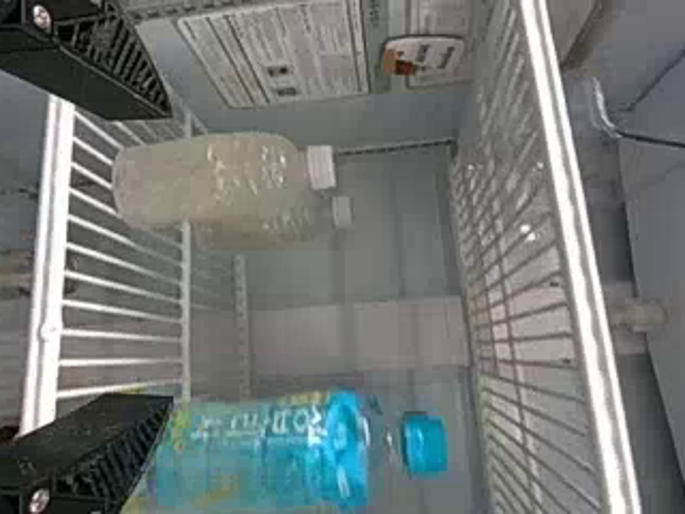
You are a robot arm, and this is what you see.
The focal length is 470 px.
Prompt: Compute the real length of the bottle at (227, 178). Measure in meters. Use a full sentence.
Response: At its longest, the bottle at (227, 178) measures roughly 0.157 metres.

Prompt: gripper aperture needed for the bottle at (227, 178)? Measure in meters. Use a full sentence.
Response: Edge to edge, the bottle at (227, 178) spans 0.062 metres.

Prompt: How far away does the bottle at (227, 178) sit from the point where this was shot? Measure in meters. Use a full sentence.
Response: Measured from the camera, the bottle at (227, 178) is 0.314 metres away.

